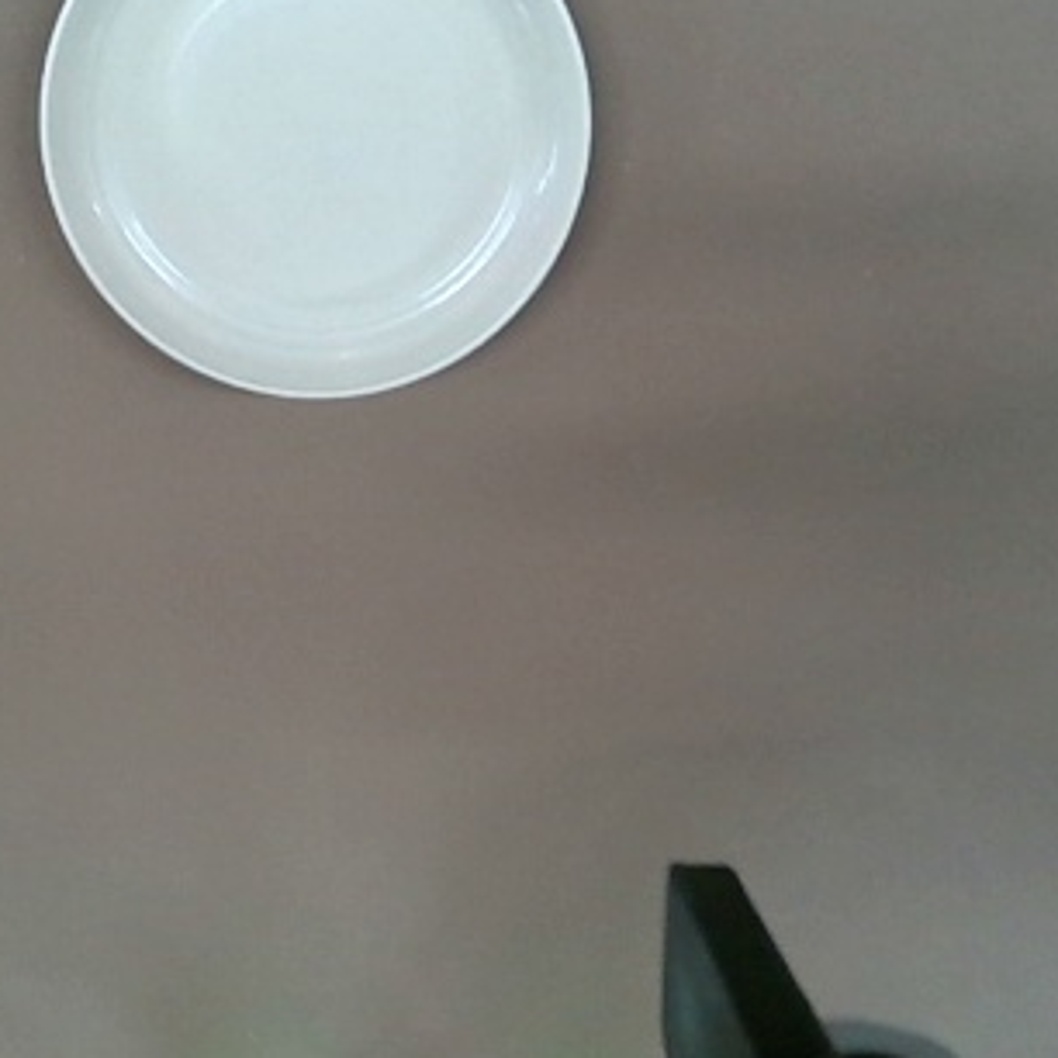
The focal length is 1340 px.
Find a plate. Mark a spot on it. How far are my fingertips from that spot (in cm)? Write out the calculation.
Where the fingertips would meet: at (283, 893), depth ≈ 16.4 cm
Plate: at (319, 115), depth ≈ 50.0 cm
Ahead = object depth - fingertip depth = 50.0 - 16.4 = 33.6 cm
Right of the fingertips ≈ -0.9 cm
Down from the fingertips ≈ -16.8 cm
Total distance = √(ahead² + right² + down²) = √(33.6² + (-0.9)² + (-16.8)²) = 37.6 cm
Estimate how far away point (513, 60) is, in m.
0.491
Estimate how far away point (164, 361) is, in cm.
53.5
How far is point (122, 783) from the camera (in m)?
0.599
